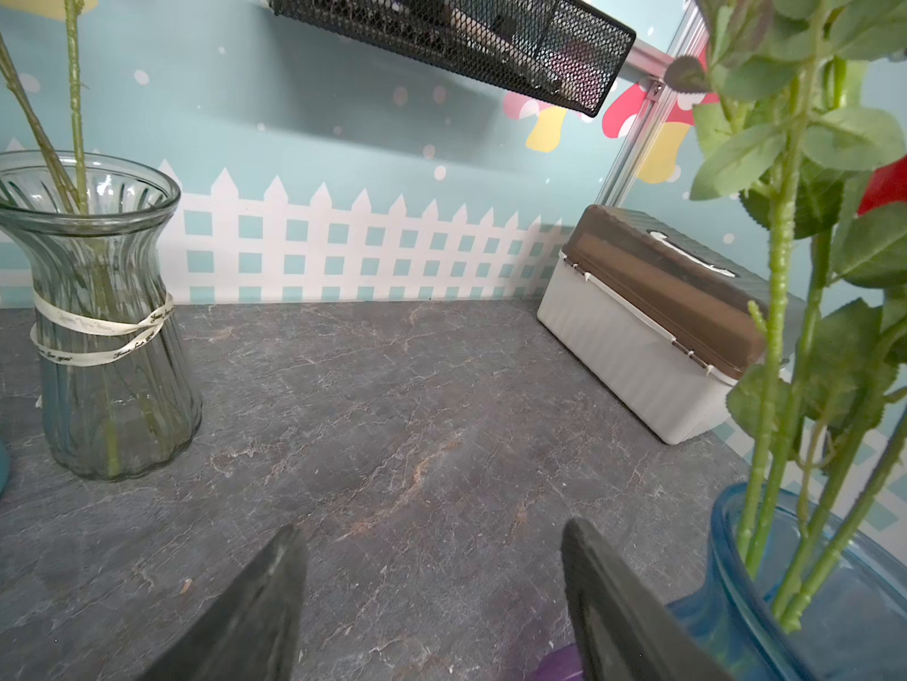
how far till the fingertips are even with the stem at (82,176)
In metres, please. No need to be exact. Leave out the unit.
0.19
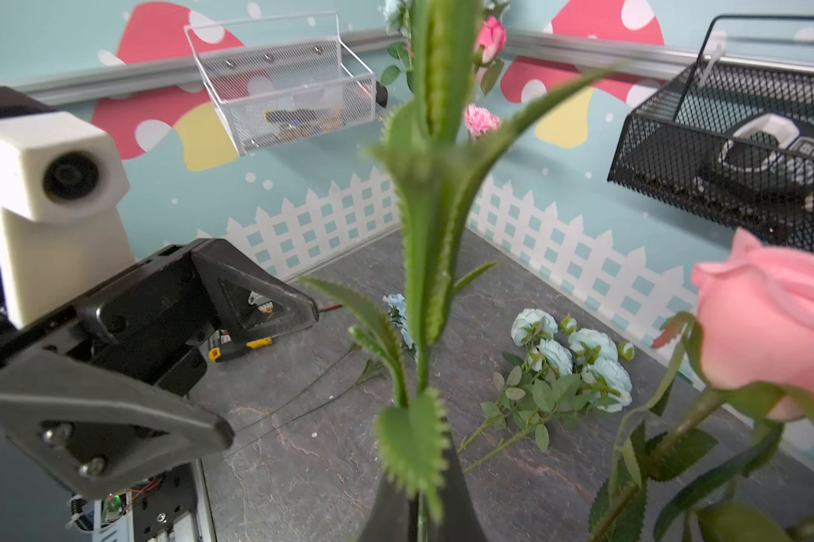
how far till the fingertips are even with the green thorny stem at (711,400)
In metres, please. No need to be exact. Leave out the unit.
0.03
